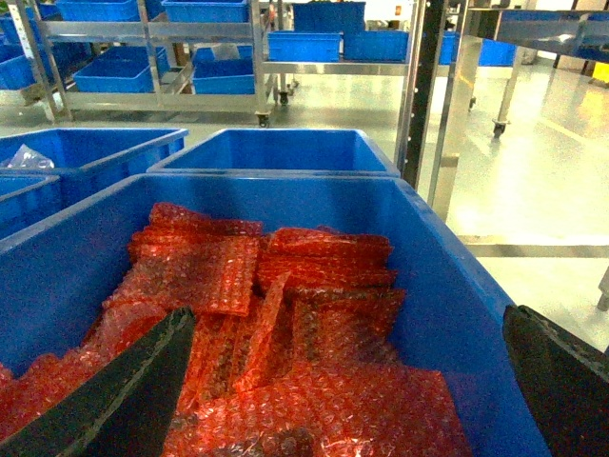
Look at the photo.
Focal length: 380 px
Is the gap between the camera and the surface at (406, 377) smaller than 500 mm? Return a boolean.
True
What is the depth value of the surface at (480, 299)?
The depth is 225 mm.
What distance is the surface at (424, 99) from the camera at?
It's about 723 mm away.
From where the camera stands, is the surface at (546, 371) or the surface at (234, 405) closer?
Closer: the surface at (546, 371)
